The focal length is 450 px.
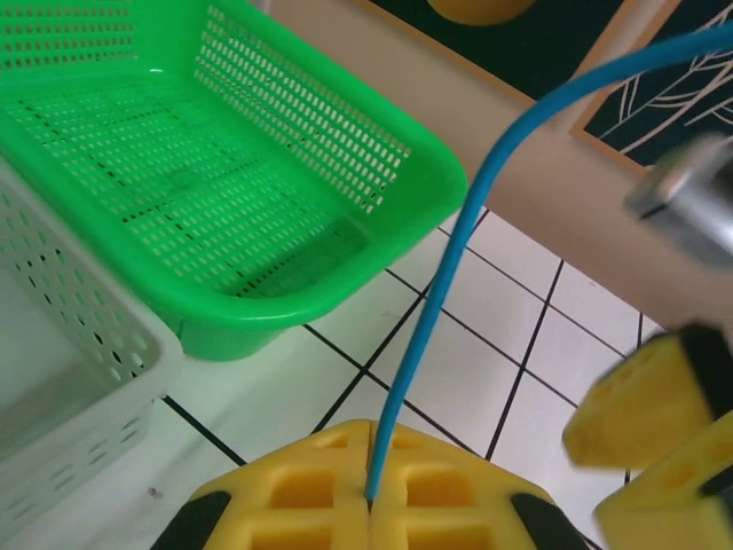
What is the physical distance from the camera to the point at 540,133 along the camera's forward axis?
0.511m

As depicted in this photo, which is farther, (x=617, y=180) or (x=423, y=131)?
(x=617, y=180)

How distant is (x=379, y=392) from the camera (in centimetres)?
30.4

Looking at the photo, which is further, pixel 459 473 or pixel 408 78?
pixel 408 78

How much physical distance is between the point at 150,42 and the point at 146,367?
379mm

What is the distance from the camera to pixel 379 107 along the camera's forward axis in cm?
37.2

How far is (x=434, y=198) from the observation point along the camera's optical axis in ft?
1.108

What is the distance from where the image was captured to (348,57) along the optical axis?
57.9 centimetres

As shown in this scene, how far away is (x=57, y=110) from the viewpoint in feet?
1.212

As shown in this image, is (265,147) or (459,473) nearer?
(459,473)

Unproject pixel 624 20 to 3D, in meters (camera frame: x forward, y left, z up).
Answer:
(0.428, -0.249, 0.246)

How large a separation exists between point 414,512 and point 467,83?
1.777ft

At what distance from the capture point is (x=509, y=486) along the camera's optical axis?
6.6cm

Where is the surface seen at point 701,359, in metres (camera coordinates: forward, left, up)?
(0.173, -0.130, -0.031)

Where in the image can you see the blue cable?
(426, 332)

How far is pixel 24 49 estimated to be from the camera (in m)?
0.367

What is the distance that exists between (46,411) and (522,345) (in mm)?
336

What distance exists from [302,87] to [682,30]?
350 millimetres
